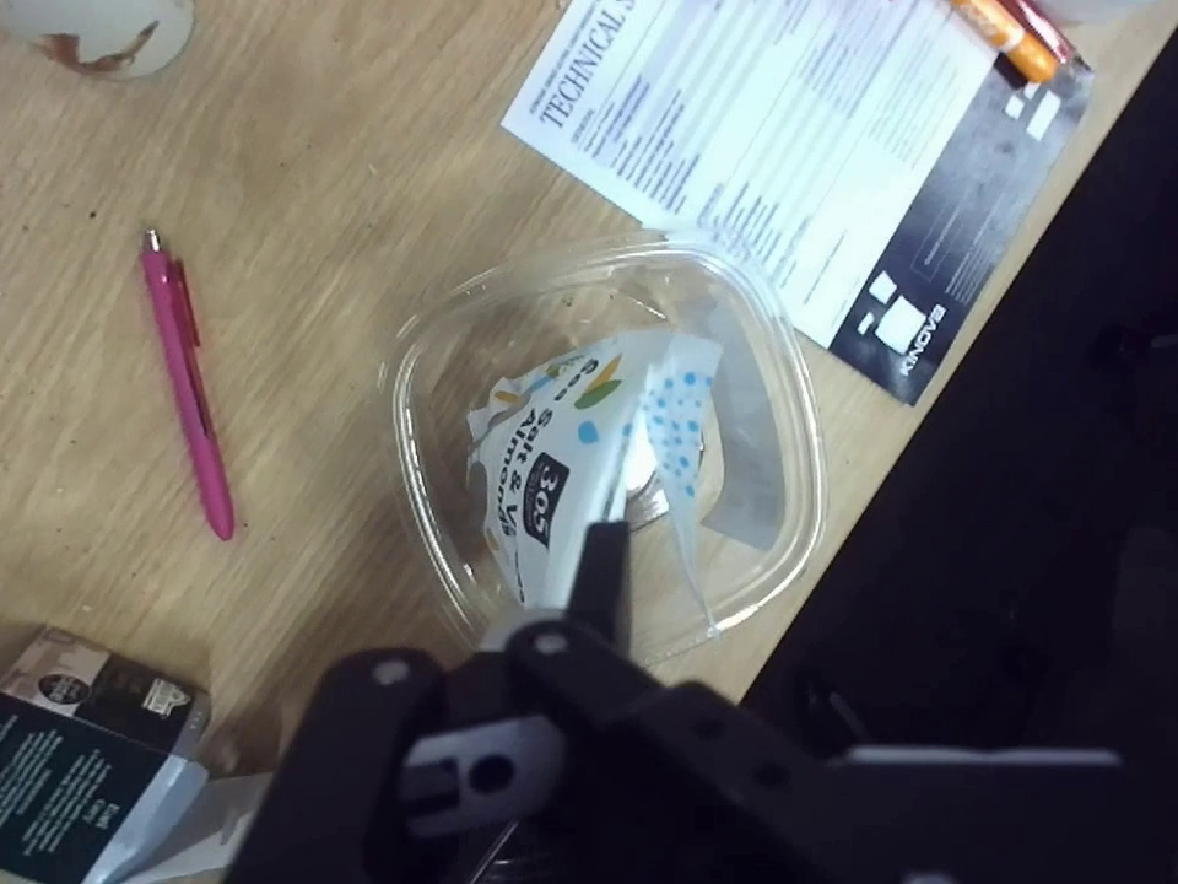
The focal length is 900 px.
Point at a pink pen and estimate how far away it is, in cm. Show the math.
Pixel: (166, 271)
Edges: (154, 230), (228, 538)
Size in pixels = √((228 − 154)² + (538 − 230)²) = 317 px
Actual size ≈ 13.8 cm
Depth = focal length × actual size / size in pixels = 900 × 13.8 / 317 = 39.2 cm
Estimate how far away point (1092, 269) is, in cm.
151.0
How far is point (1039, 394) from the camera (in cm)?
152.1
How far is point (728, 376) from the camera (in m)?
0.462
